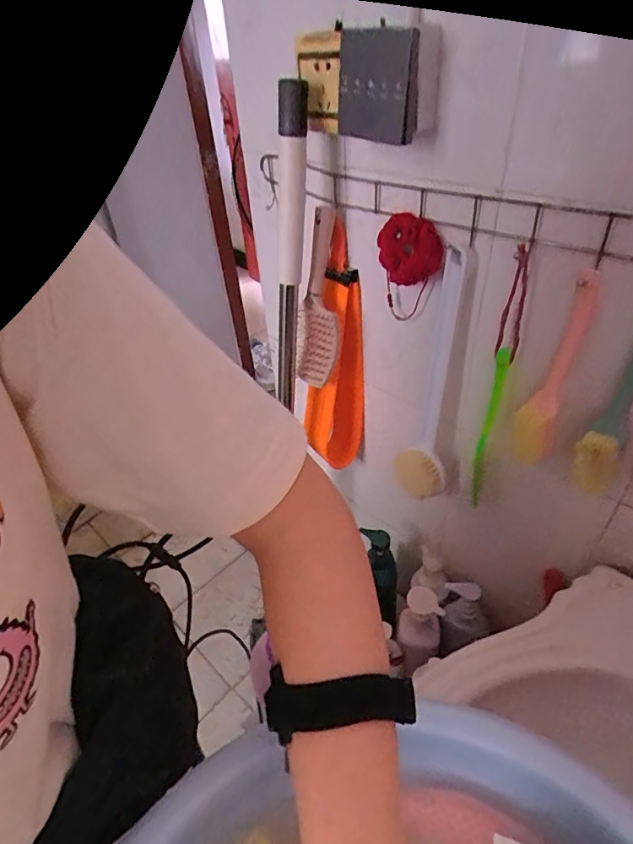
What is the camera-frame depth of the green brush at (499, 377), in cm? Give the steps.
Edges: (526, 247), (474, 505)
True span across the view ≈ 30.1 cm
Apparent span = √((526 − 474)² + (505 − 247)²) = 263 px
Focal length ≈ 490 px
Distance = focal length × true span ÷ apparent span = 490 × 30.1 ÷ 263 = 56.1 cm
